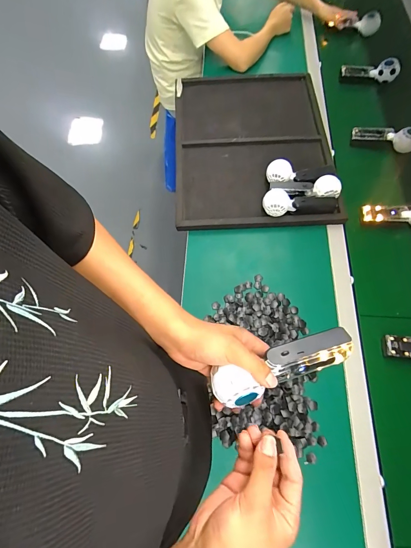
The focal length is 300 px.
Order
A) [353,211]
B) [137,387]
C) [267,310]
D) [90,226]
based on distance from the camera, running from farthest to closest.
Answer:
[353,211], [267,310], [90,226], [137,387]

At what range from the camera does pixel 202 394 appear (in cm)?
41.2

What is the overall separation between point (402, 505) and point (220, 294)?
502mm

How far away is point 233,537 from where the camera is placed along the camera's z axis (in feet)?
0.80

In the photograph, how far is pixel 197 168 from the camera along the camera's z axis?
0.78m

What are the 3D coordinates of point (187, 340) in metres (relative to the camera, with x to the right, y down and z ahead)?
(-0.020, 0.074, 0.329)

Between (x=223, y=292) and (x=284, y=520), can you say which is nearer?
(x=284, y=520)

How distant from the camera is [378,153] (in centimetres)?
81.0

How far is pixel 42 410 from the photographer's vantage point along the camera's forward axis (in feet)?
0.53

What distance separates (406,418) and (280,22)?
1.16 metres

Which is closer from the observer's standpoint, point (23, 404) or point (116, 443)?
point (23, 404)

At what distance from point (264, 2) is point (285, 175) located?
0.79 metres

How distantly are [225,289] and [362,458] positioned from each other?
1.353ft

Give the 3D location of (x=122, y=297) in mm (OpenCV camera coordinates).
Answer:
(-91, 26, 325)

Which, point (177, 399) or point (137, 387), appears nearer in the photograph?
point (137, 387)

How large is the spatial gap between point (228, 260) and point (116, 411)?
0.52m

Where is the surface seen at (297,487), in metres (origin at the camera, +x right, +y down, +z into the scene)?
(0.087, 0.201, 0.278)

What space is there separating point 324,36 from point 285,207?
72.4 centimetres

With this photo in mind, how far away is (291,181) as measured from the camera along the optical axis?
28.56 inches

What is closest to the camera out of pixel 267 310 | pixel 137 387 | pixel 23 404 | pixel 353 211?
pixel 23 404

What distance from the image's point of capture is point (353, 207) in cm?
83.9

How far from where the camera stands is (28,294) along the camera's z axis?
17.6cm

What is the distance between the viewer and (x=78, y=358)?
0.19 metres
